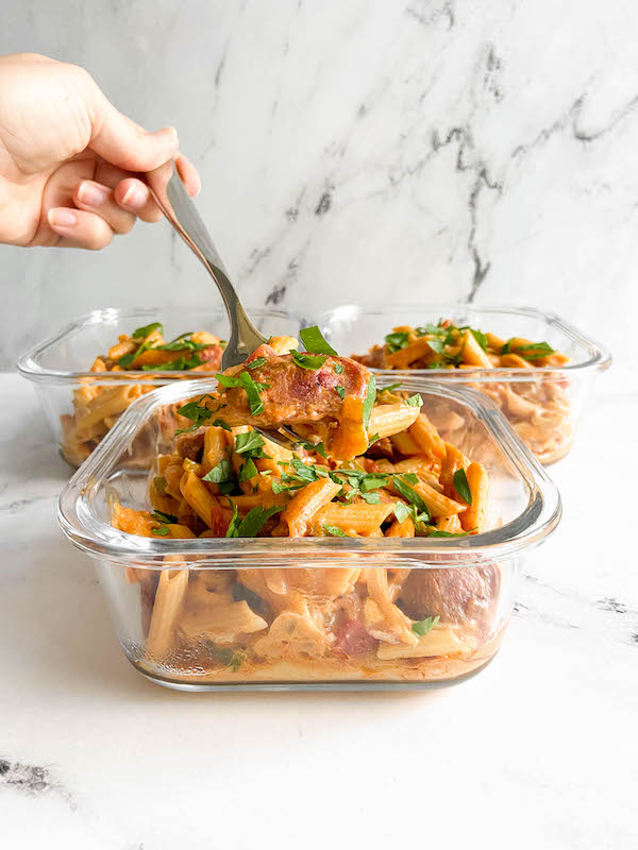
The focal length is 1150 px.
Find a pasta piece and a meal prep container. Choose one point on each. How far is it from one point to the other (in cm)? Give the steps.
Pasta piece: at (425, 646), depth ≈ 35.4 cm
Meal prep container: at (297, 652), depth ≈ 35.4 cm
Gap in the image plane ≈ 4.0 cm
Depth gap = 35.4 − 35.4 = 0.0 cm
Straight-line distance = √(gap in the image plane² + depth gap²) = √(4.0² + 0.0²) = 4.0 cm
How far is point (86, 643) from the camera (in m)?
0.403
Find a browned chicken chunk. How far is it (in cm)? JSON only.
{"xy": [296, 388], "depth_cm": 38.7}
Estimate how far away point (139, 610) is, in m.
0.358
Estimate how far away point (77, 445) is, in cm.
52.5
